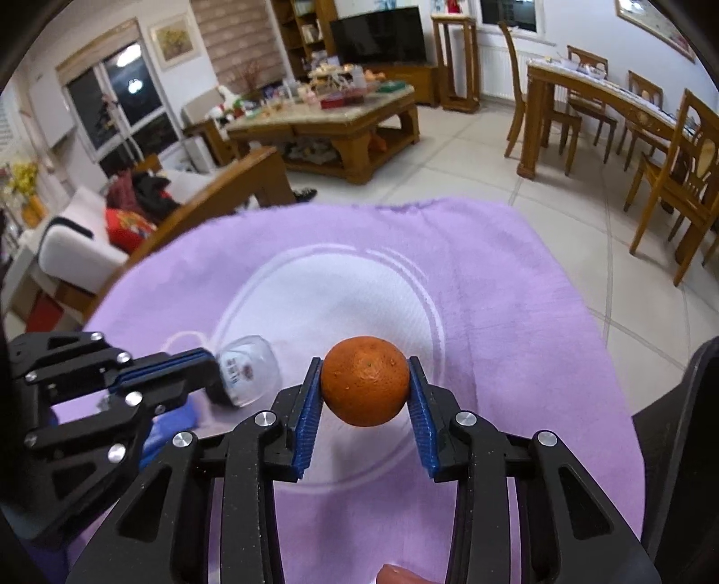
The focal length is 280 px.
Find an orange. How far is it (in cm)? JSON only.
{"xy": [365, 372], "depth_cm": 9.5}
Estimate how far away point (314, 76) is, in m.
1.579
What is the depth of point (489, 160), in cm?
151.7
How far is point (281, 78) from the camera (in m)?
2.800
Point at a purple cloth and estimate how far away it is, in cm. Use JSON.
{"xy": [458, 282], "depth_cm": 15.3}
